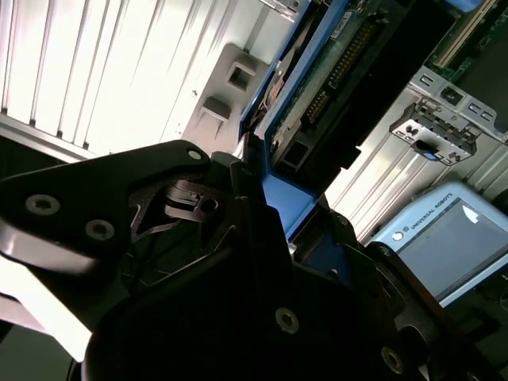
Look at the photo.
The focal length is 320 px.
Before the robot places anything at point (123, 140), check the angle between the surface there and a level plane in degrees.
Around 0 deg
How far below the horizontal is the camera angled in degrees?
Around 60 deg
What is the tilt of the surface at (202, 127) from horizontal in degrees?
Around 6 deg
